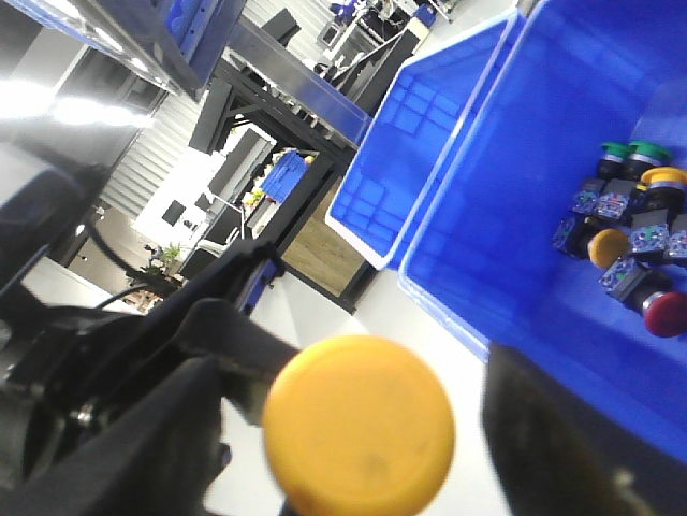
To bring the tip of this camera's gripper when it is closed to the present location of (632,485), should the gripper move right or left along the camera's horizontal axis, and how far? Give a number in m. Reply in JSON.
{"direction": "right", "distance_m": 0.033}

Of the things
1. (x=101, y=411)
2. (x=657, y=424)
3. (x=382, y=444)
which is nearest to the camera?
(x=382, y=444)

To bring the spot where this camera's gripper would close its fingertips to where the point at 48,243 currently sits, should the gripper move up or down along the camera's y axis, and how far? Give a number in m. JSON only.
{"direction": "up", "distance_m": 0.033}

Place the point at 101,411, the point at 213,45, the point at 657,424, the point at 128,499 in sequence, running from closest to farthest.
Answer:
the point at 128,499
the point at 101,411
the point at 657,424
the point at 213,45

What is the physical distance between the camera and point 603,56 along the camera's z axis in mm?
537

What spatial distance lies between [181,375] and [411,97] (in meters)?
0.903

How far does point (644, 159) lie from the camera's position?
0.490 meters

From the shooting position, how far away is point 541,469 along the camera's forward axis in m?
0.073

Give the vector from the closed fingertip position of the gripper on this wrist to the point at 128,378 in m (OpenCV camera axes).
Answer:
(-0.066, 0.008, 0.043)

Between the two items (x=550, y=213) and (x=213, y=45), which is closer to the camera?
(x=550, y=213)

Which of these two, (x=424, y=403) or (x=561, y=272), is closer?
(x=424, y=403)

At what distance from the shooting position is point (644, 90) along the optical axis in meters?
0.553

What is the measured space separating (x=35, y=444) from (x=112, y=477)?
99 mm

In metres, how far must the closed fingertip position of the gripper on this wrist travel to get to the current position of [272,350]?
0.051

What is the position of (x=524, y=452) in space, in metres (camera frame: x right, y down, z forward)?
(0.027, 0.030, 0.078)

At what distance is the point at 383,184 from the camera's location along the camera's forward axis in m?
0.961

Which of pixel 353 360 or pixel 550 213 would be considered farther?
pixel 550 213

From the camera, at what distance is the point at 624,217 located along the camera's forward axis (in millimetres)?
490

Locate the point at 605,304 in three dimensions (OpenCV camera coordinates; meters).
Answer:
(0.245, 0.054, 0.492)

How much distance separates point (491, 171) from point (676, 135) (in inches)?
6.72

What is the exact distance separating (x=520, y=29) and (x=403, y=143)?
0.397 m

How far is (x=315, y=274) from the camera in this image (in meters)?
2.831

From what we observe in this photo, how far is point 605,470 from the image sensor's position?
0.069 m

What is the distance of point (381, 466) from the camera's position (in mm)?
97

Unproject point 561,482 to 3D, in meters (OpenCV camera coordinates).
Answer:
(0.028, 0.030, 0.068)

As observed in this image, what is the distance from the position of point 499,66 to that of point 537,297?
252mm

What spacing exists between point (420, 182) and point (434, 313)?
21.90 inches
